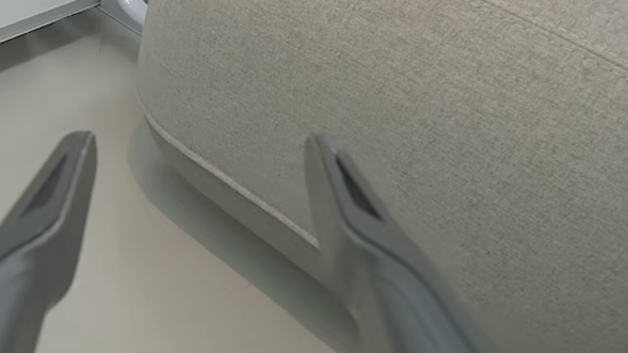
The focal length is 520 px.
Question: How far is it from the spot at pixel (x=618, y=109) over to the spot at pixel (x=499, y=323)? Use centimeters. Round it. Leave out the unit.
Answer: 16

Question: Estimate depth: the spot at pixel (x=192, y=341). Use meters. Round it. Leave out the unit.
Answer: 0.46

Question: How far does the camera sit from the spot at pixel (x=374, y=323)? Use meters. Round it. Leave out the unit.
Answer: 0.08

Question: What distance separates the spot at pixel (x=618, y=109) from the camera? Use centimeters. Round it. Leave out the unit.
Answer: 31

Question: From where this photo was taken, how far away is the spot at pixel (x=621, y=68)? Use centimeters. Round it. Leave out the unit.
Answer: 31

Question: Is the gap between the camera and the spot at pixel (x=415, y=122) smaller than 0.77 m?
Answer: Yes

